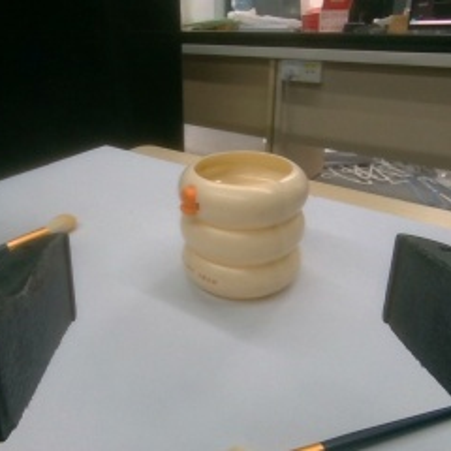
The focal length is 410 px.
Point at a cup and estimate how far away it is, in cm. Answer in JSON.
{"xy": [245, 226], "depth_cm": 29.9}
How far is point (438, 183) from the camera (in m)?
2.250
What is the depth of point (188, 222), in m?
0.326
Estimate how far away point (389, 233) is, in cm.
42.4
